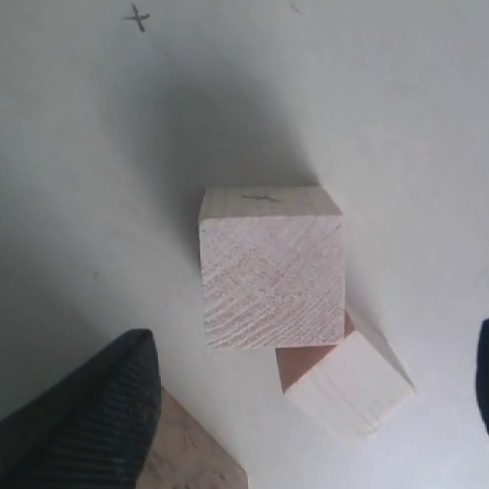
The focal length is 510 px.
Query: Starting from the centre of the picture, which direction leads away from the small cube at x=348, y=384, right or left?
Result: left
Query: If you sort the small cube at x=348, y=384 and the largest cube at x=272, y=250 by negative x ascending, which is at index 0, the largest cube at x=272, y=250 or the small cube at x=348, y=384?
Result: the small cube
